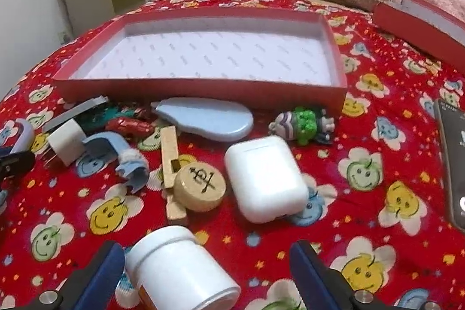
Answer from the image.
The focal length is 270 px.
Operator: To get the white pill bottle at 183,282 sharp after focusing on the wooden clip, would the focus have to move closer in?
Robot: yes
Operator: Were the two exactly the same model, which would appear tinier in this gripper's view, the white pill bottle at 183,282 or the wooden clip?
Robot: the wooden clip
